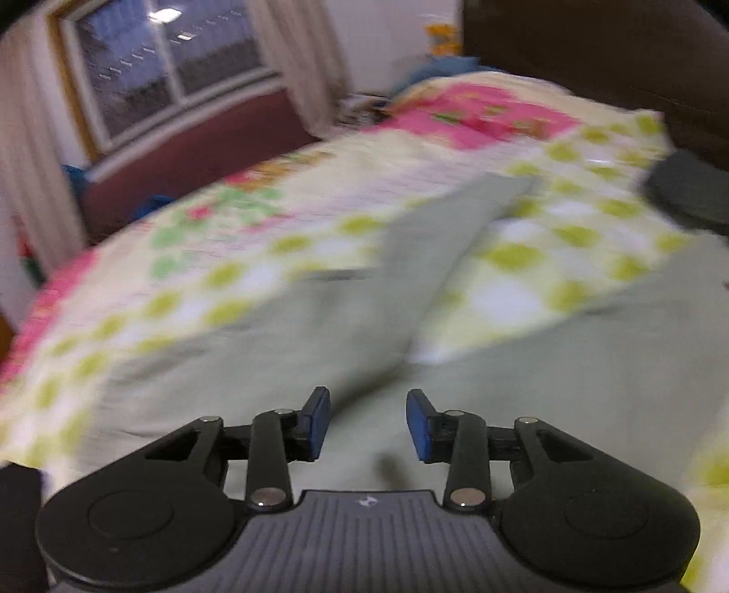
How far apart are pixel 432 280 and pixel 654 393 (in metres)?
0.23

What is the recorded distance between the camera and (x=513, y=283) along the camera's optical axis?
12.40 inches

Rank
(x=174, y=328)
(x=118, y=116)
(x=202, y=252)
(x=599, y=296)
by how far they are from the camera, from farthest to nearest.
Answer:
(x=118, y=116)
(x=202, y=252)
(x=174, y=328)
(x=599, y=296)

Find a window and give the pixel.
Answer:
(173, 69)

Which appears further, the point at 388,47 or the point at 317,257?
the point at 388,47

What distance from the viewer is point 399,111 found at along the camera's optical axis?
1045 millimetres

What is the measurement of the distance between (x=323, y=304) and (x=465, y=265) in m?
0.16

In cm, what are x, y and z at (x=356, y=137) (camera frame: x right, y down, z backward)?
(-3.1, -56.8, -98.2)

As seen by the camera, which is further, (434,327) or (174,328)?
(174,328)

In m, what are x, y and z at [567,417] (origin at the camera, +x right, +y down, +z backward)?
(0.134, 0.067, -0.192)

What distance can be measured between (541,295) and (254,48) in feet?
7.78

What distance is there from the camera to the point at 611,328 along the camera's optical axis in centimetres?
23.2

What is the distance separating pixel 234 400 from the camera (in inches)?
10.34

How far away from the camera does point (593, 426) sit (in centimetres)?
17.5

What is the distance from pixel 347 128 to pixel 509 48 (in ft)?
3.85

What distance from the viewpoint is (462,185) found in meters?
0.55

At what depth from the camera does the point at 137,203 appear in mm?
1647

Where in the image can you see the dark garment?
[688,192]

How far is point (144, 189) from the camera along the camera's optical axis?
5.392ft
